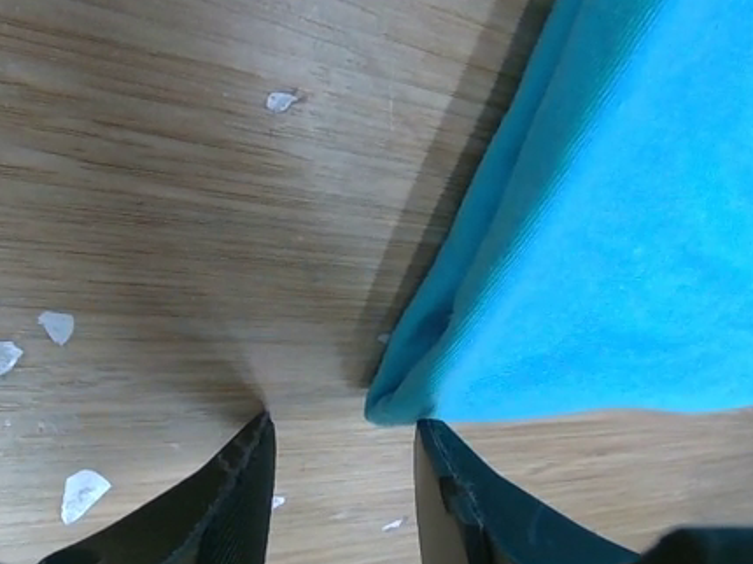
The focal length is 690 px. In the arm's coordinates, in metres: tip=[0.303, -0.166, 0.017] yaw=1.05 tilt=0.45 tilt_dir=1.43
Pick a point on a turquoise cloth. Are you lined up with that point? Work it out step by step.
Turquoise cloth: at (685, 233)
Where the gripper would land: (333, 403)
Gap right in the picture ≈ 0.078 m
Gap up in the picture ≈ 0.032 m
Picture right, in the arm's axes = (cos(yaw), sin(yaw)) = (cos(1.05), sin(1.05)) = (0.498, 0.867)
Picture up, in the arm's axes = (-sin(yaw), cos(yaw)) = (-0.867, 0.498)
Move = gap right * picture right + gap up * picture up = 0.078 * (0.498, 0.867) + 0.032 * (-0.867, 0.498) = (0.011, 0.084) m
Target = tip + move = (0.303, -0.166) + (0.011, 0.084) = (0.314, -0.082) m
Distance to move = sqrt(0.011^2 + 0.084^2) = 0.085 m
Lined up (within 0.02 m)? 0.085 >= 0.02, so no
